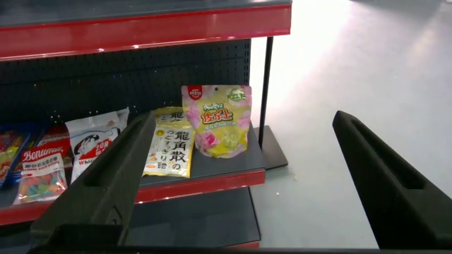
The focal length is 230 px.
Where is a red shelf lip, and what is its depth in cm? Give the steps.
Pixel: (52, 39)
Edge pixels: (144, 16), (146, 47)
Span in pixels = sqrt((146 - 144)**2 + (47 - 16)**2) = 31 px
True span ~ 3.8 cm
Depth = focal length * true span / span in pixels = 230 * 3.8 / 31 = 28.2 cm
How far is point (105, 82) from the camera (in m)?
0.69
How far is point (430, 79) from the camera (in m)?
1.70
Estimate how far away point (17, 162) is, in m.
0.65
